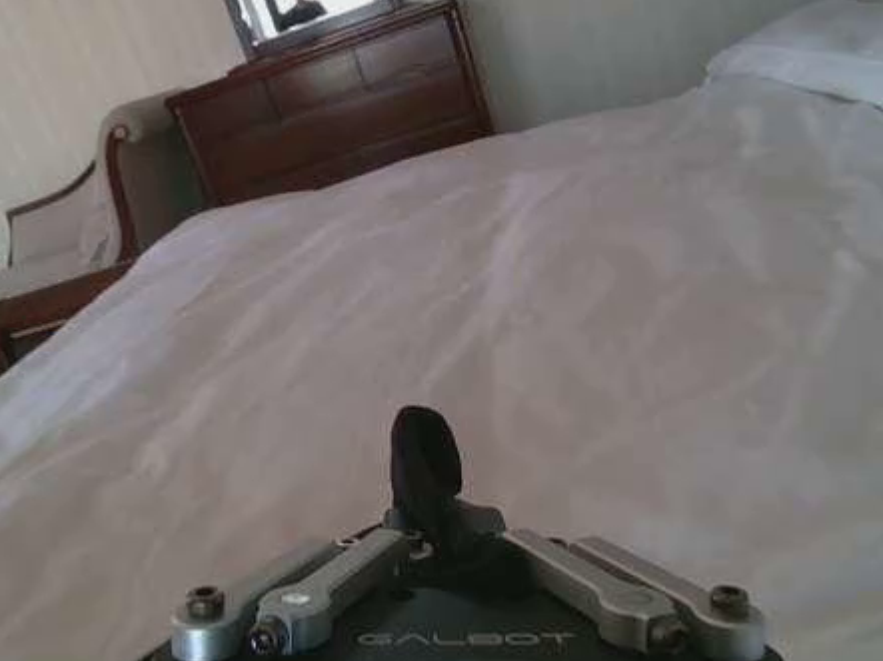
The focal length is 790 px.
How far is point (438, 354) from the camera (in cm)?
58.9
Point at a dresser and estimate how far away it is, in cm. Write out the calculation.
Pixel: (322, 114)
Opposite edges: (193, 151), (471, 63)
Size in the image = sqrt((471 - 193)**2 + (151 - 63)**2) = 292 px
Actual size ~ 111.6 cm
Distance from the camera = focal length * actual size / size in the image = 790 * 111.6 / 292 = 301.9 cm
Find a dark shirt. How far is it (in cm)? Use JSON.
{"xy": [304, 10], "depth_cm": 319.7}
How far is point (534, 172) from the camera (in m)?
1.009
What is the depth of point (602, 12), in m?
3.089
